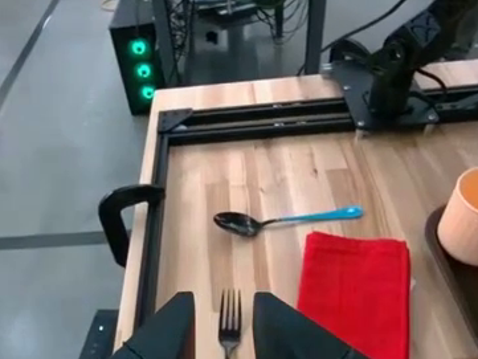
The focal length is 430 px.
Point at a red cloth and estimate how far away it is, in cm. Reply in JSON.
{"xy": [356, 270], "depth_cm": 50.8}
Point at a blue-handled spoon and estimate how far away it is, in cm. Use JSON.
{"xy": [236, 223], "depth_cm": 57.1}
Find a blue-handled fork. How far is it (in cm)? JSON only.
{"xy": [231, 298], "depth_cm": 51.8}
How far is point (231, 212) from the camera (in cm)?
58.4
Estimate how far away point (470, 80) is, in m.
0.733
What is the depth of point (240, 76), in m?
2.395
